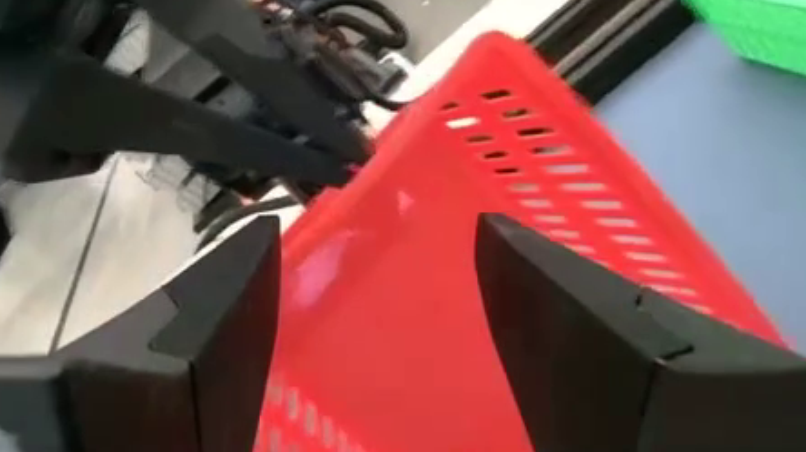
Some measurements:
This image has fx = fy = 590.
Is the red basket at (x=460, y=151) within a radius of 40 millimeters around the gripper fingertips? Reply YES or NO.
NO

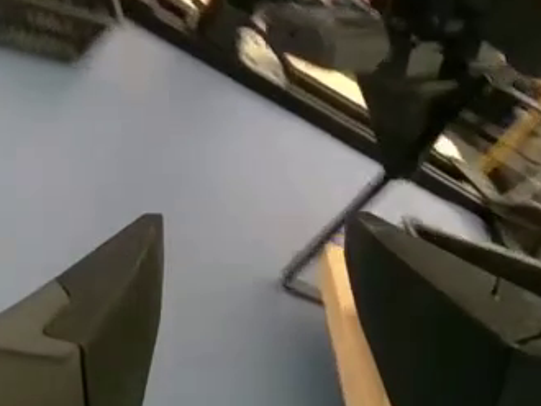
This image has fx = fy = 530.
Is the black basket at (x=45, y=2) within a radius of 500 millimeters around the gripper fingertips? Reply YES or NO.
YES

